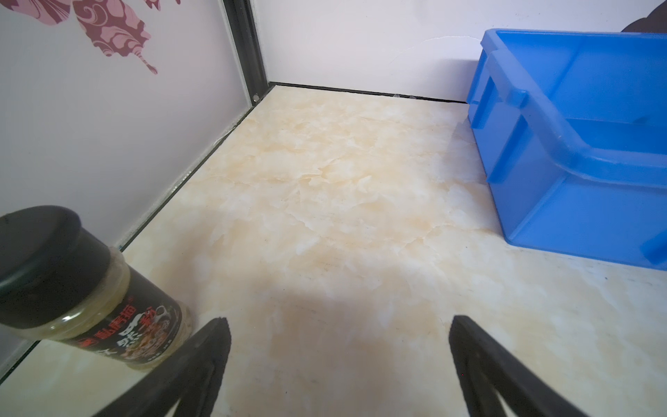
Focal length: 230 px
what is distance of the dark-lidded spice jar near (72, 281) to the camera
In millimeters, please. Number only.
92
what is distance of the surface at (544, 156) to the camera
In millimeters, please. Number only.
163
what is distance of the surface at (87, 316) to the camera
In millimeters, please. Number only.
100
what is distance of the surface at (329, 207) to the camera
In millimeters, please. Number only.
236
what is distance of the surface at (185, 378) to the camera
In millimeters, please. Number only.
71
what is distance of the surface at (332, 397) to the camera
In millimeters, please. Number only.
140
